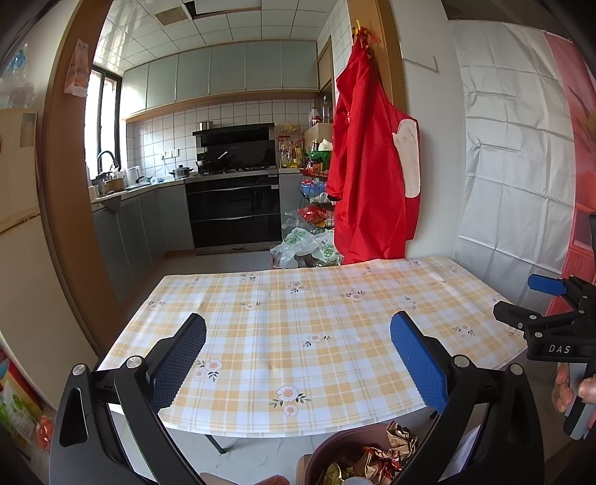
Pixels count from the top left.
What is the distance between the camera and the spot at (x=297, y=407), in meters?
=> Approximately 0.34 m
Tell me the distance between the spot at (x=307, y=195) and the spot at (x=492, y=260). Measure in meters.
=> Approximately 1.26 m
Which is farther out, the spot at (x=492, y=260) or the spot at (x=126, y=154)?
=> The spot at (x=126, y=154)
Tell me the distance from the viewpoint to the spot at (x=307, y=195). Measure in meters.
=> Approximately 1.62 m
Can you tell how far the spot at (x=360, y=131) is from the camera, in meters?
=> Approximately 0.69 m
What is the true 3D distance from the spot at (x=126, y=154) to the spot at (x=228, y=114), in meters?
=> Approximately 1.34 m
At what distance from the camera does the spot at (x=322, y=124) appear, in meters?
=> Approximately 1.67 m
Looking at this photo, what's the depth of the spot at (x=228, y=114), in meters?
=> Approximately 2.23 m
